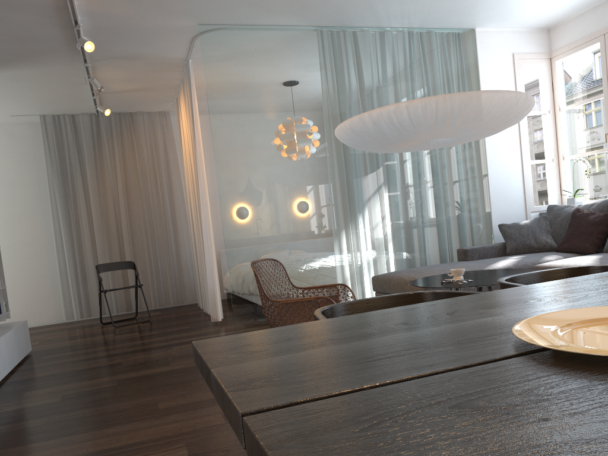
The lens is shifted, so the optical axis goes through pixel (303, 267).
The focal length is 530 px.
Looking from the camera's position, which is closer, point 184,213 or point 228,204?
point 228,204

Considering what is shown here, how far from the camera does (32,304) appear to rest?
23.7 ft

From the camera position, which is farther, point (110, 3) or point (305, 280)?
point (305, 280)

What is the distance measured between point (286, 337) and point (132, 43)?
463 cm

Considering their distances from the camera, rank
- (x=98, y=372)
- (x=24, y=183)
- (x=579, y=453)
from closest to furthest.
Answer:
1. (x=579, y=453)
2. (x=98, y=372)
3. (x=24, y=183)

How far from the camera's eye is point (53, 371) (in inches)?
165

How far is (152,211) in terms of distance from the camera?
7.31 m

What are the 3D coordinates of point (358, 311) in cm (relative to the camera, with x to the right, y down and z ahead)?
(16, 13, 155)

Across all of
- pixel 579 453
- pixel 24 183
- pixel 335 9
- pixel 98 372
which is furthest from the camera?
pixel 24 183

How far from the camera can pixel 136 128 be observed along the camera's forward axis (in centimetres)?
728

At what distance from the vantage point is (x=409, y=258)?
5.30 meters

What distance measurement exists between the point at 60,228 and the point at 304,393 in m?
7.14

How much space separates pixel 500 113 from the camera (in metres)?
3.48

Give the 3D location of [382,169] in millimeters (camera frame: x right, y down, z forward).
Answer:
(776, -966, 5178)

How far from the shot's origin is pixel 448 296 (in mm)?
1535

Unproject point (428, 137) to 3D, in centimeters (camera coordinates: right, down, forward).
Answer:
(88, -92, 370)

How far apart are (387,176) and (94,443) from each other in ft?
12.1

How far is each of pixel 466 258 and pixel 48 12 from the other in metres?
4.15

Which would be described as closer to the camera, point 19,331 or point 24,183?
point 19,331

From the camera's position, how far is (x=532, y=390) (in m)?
0.60

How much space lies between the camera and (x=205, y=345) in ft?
3.56

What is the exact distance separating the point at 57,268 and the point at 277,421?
7514 mm

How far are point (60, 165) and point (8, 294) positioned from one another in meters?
1.89
